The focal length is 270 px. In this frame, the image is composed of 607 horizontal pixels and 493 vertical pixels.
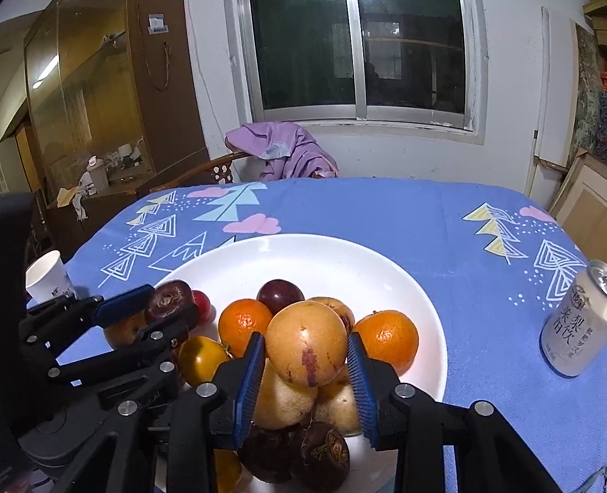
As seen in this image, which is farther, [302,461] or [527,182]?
[527,182]

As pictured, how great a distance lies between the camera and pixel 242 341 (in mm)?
168

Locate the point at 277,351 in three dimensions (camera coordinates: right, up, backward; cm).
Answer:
(-1.1, -4.4, -10.9)

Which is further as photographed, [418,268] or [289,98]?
[289,98]

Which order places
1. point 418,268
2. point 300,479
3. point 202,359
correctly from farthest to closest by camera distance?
point 418,268, point 202,359, point 300,479

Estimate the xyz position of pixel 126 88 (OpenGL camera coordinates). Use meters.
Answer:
(-0.732, 0.682, -0.812)

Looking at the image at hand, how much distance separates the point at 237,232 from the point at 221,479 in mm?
310

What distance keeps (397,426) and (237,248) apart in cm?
24.1

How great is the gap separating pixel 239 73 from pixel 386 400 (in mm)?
1449

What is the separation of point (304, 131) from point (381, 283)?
0.87 meters

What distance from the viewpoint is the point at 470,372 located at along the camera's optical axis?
0.17 metres

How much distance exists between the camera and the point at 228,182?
1.09 meters

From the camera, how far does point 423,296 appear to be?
0.19 meters

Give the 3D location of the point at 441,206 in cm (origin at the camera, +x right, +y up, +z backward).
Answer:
(20.8, 6.4, -37.1)

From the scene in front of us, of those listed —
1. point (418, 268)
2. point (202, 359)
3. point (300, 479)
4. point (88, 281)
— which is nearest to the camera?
point (300, 479)

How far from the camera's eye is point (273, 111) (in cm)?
131.0

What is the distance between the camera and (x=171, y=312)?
6.13 inches

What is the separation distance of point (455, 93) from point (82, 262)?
148.7 centimetres

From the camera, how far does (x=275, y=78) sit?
47.90 inches

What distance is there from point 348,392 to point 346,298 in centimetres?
11.2

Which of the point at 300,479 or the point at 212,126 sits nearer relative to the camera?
the point at 300,479

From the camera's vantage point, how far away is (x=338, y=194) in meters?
0.42

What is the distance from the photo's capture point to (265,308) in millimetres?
183
